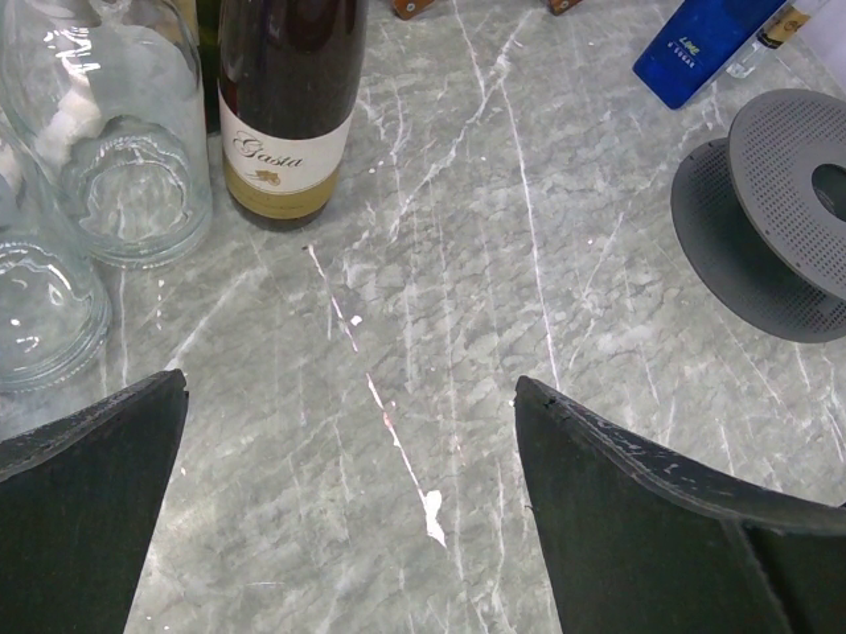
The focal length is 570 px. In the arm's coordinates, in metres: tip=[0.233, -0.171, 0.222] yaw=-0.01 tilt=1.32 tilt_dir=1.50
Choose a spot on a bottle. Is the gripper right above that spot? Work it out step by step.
Bottle: at (290, 40)
Where the gripper would land: (283, 491)
Offset right in the image ≈ -0.024 m
Offset up in the image ≈ 0.171 m
Image right, in the arm's axes = (cos(yaw), sin(yaw)) = (cos(-0.01), sin(-0.01)) = (1.000, -0.010)
Image up, in the arm's axes = (-sin(yaw), cos(yaw)) = (0.010, 1.000)
Move = offset right * image right + offset up * image up = -0.024 * (1.000, -0.010) + 0.171 * (0.010, 1.000) = (-0.022, 0.171) m
Goal = tip + move = (0.233, -0.171) + (-0.022, 0.171) = (0.211, 0.000) m
Distance to move = sqrt((-0.022)^2 + 0.171^2) = 0.172 m
Lined up (within 0.02 m)? 0.172 >= 0.02, so no
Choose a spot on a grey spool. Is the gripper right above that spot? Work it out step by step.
Grey spool: at (750, 278)
Where the gripper would land: (283, 491)
Offset right in the image ≈ 0.363 m
Offset up in the image ≈ 0.179 m
Image right, in the arm's axes = (cos(yaw), sin(yaw)) = (cos(-0.01), sin(-0.01)) = (1.000, -0.010)
Image up, in the arm's axes = (-sin(yaw), cos(yaw)) = (0.010, 1.000)
Move = offset right * image right + offset up * image up = 0.363 * (1.000, -0.010) + 0.179 * (0.010, 1.000) = (0.365, 0.175) m
Goal = tip + move = (0.233, -0.171) + (0.365, 0.175) = (0.598, 0.004) m
Distance to move = sqrt(0.365^2 + 0.175^2) = 0.405 m
Lined up (within 0.02 m)? 0.405 >= 0.02, so no
